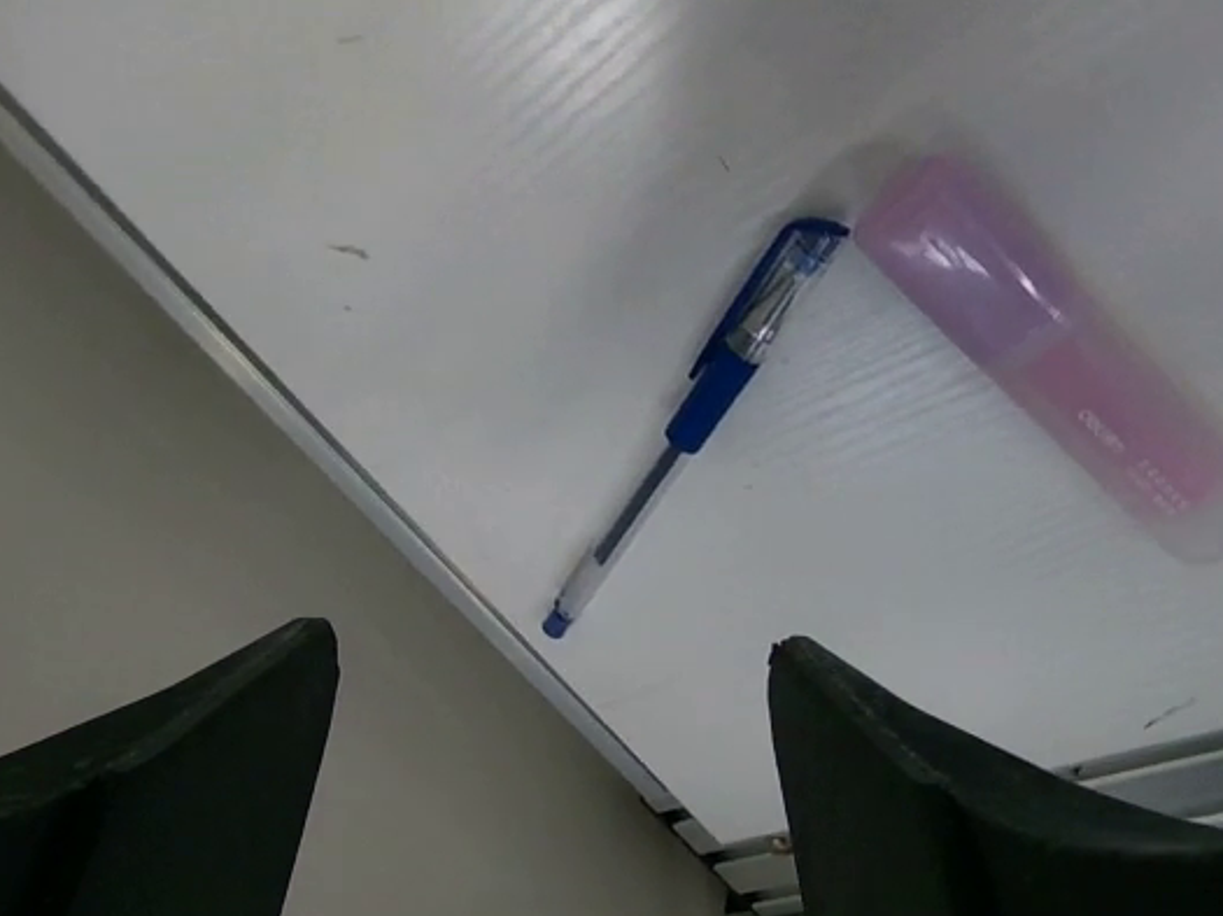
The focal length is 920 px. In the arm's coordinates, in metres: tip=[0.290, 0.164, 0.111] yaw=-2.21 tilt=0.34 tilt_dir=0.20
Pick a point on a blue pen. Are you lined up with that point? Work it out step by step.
Blue pen: at (795, 259)
Going straight down, the gripper lands at: (669, 371)
Error right in the image ≈ 0.028 m
Error up in the image ≈ 0.033 m
Image right, in the arm's axes = (cos(yaw), sin(yaw)) = (cos(-2.21), sin(-2.21)) = (-0.597, -0.803)
Image up, in the arm's axes = (-sin(yaw), cos(yaw)) = (0.803, -0.597)
Move = error right × image right + error up × image up = 0.028 × (-0.597, -0.803) + 0.033 × (0.803, -0.597) = (0.010, -0.042) m
Target = tip + move = (0.290, 0.164) + (0.010, -0.042) = (0.300, 0.122) m
Distance to move = √(0.010² + (-0.042)²) = 0.043 m
Lined up (within 0.02 m)? 0.043 ≥ 0.02, so no
